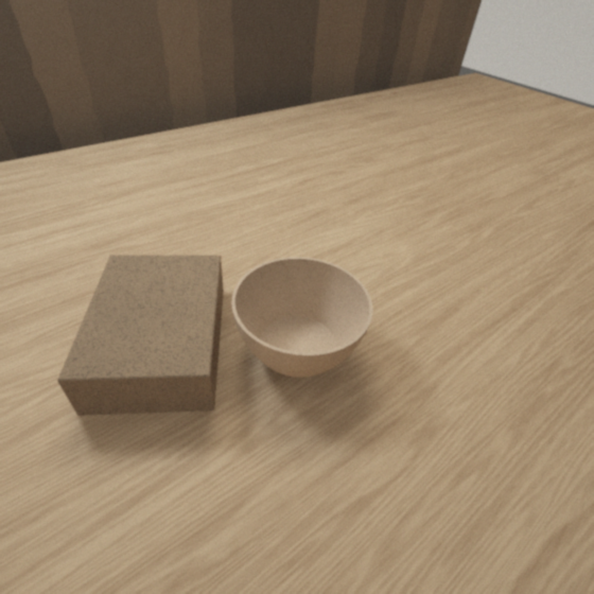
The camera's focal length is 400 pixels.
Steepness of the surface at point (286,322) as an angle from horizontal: 1°
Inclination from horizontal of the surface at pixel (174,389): 90°
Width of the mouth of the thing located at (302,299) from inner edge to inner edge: 10 cm
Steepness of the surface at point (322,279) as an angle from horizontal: 76°
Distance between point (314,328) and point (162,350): 12 cm
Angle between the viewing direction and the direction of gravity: 47°
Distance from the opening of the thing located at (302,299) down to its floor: 5 cm
